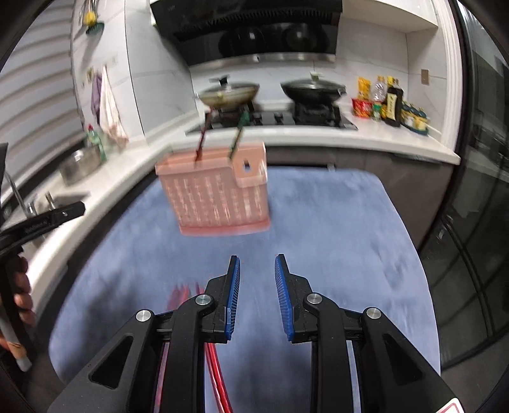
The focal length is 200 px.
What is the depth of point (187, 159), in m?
0.34
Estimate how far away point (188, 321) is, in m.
0.06
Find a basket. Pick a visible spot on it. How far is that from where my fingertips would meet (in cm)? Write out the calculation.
Where the fingertips would meet: at (257, 268), depth ≈ 12.9 cm
Basket: at (216, 195), depth ≈ 32.1 cm
Forward = object depth − fingertip depth = 32.1 − 12.9 = 19.2 cm
Right of the fingertips ≈ -6.6 cm
Down from the fingertips ≈ -6.6 cm
Distance = √(forward² + right² + down²) = √(19.2² + (-6.6)² + (-6.6)²) = 21.3 cm
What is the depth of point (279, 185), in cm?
48.4
